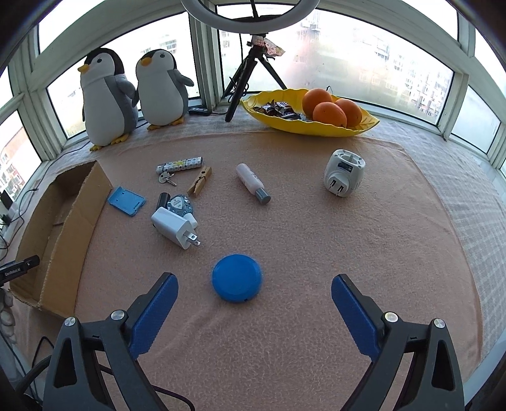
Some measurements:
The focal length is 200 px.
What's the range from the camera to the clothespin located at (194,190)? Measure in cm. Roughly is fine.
27
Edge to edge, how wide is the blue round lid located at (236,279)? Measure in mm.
49
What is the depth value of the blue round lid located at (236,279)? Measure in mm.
182
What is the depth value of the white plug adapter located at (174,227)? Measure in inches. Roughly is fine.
8
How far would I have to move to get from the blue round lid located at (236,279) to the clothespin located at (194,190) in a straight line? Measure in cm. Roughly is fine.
15
